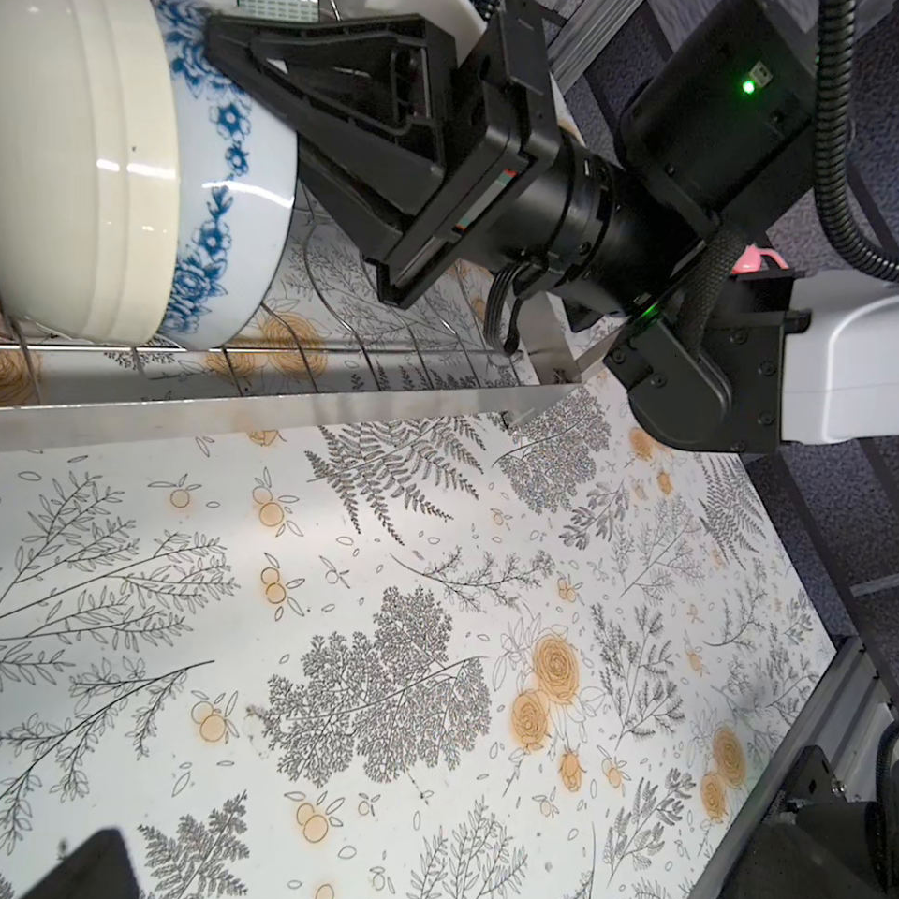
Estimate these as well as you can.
<question>Need to align with the blue-and-white bowl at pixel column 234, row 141: what's my horizontal and vertical correction? Use cm.</question>
<answer>6.2 centimeters to the left / 9.1 centimeters up.</answer>
<question>Distance from the jaw tips to the blue-and-white bowl along the approach axis? Use cm.</question>
<answer>16.0 centimeters.</answer>
